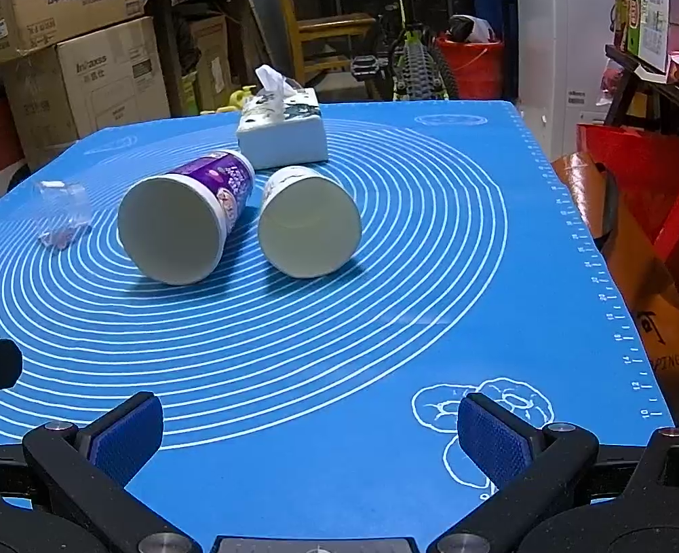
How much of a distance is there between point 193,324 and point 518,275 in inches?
8.56

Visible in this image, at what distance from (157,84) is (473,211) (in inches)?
49.35

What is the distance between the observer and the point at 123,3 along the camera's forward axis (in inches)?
45.38

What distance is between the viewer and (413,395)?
25.3 centimetres

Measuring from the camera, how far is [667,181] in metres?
0.873

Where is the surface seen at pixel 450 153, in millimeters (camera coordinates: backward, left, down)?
(-523, -118, -131)

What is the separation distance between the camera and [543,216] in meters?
0.392

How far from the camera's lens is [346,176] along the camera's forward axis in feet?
1.615

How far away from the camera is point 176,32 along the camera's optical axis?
4.601 ft

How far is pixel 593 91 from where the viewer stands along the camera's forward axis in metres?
1.331

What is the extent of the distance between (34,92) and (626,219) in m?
1.294

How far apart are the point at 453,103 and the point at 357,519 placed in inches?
24.33

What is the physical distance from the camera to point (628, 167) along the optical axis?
3.044 feet

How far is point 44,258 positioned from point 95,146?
35.4cm

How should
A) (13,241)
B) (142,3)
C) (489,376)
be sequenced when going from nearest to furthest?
(489,376)
(13,241)
(142,3)

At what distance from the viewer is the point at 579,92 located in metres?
1.354

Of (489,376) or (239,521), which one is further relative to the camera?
(489,376)

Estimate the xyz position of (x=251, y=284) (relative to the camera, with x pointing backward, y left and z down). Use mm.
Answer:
(-350, 61, 6)

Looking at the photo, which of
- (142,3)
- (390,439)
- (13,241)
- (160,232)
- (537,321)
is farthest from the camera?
(142,3)

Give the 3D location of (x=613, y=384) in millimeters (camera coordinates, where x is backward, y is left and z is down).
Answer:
(-239, -146, 56)

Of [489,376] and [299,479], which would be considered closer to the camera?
[299,479]

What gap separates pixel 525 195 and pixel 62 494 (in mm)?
429

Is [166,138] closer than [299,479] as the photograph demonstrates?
No
